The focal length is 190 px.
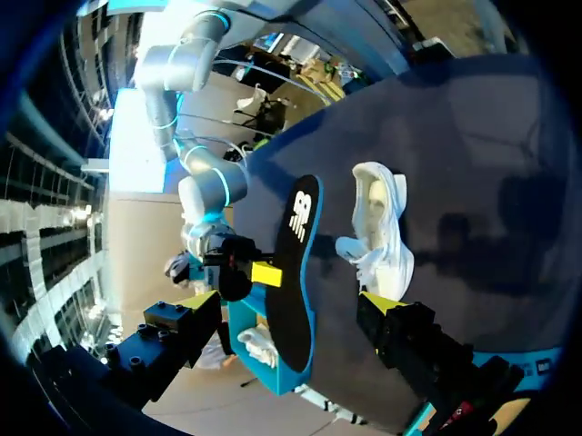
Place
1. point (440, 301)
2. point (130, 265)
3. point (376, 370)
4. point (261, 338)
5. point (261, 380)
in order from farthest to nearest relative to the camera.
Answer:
1. point (130, 265)
2. point (261, 338)
3. point (261, 380)
4. point (376, 370)
5. point (440, 301)

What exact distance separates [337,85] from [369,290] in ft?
5.923

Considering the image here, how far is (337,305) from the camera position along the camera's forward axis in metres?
0.476

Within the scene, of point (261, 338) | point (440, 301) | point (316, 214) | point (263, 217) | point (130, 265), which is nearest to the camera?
point (316, 214)

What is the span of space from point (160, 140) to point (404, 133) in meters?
0.652

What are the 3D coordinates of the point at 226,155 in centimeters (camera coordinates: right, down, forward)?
(-65.1, -69.5, 184.4)

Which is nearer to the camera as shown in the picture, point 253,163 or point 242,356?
point 242,356

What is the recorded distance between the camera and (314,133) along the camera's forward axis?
580 millimetres

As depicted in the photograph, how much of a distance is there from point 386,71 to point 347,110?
427mm

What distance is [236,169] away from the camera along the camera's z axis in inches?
17.39

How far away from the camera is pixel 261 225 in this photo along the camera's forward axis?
812mm

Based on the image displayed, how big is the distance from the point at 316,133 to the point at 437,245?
47.8 cm

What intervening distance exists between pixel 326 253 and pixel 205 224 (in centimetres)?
32.4

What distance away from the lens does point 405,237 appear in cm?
35.0

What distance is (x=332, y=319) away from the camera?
48.4 cm

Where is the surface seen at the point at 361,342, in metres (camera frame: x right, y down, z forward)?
(0.185, 0.310, 0.400)

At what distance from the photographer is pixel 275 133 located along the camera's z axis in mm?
2170

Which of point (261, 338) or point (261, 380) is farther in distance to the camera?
point (261, 338)

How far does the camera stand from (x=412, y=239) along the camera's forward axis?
337 mm

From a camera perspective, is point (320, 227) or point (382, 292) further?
point (320, 227)

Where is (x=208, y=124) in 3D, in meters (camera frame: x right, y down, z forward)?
(-0.953, -1.153, 1.918)

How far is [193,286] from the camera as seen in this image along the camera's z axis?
223.2 cm

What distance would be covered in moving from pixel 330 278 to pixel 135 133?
1.861 metres
